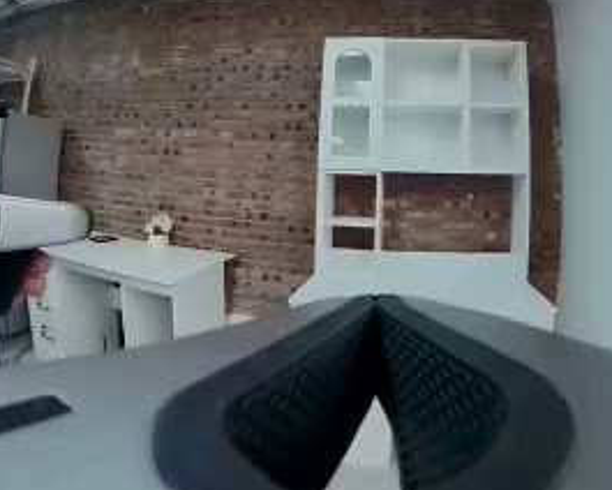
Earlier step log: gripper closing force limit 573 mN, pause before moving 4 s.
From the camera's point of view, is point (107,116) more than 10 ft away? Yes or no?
No
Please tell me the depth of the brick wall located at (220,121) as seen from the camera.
6.7 ft
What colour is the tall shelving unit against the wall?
The tall shelving unit is white.
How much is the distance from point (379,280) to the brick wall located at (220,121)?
4.3 ft
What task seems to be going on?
Unclear; the gripper is empty, facing furniture
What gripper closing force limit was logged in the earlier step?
The logged gripper closing force limit was 573 mN.
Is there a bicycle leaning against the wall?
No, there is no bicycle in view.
